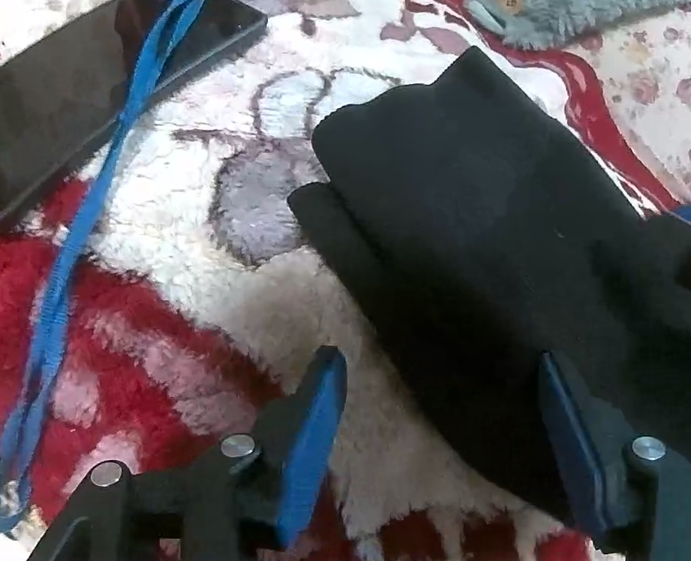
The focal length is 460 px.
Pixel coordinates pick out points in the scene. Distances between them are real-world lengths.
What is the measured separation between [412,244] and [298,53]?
0.451 ft

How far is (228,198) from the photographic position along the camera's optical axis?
15.8 centimetres

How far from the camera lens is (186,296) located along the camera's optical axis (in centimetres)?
13.8

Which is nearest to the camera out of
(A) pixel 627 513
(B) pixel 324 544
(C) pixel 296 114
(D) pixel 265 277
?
(A) pixel 627 513

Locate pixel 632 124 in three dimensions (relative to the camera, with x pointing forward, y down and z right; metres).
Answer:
(0.385, -0.160, 0.289)

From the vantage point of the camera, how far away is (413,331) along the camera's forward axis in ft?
0.442

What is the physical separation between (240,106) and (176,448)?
133mm

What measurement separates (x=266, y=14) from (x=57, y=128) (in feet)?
0.435

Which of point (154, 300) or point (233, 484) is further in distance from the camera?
point (154, 300)

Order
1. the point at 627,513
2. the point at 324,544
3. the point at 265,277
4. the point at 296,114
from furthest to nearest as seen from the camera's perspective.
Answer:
the point at 296,114
the point at 265,277
the point at 324,544
the point at 627,513

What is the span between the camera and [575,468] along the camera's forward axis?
0.258 ft

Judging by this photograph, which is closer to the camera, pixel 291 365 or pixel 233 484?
pixel 233 484

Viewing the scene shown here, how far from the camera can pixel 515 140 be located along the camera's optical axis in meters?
0.156

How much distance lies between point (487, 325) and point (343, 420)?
0.053m

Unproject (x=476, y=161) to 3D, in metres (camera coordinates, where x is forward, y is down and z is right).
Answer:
(0.145, -0.040, 0.043)

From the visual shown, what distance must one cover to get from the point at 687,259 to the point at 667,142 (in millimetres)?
373

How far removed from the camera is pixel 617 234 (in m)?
0.155

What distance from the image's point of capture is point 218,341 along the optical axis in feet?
0.442

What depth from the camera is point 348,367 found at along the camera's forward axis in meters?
0.143

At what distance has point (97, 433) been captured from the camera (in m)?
0.117

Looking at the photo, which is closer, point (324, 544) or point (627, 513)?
point (627, 513)

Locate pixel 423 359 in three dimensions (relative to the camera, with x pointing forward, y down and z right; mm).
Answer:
(136, 24, 23)

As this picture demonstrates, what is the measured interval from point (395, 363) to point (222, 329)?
5.4cm
